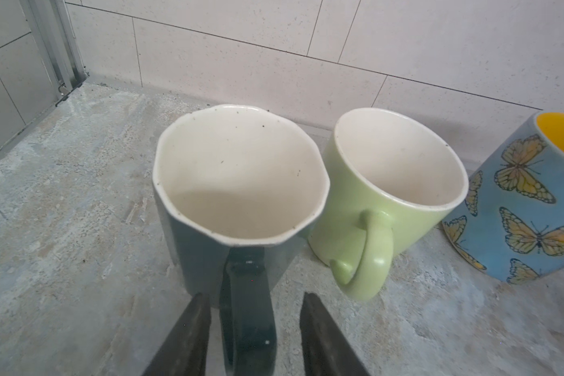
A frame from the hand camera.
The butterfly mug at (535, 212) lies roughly 0.221 meters from the fingertips.
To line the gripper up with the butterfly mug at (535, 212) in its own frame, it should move 0.200 meters right and 0.033 meters down.
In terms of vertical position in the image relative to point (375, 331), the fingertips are further up.
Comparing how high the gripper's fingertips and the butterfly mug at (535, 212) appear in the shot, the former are lower.
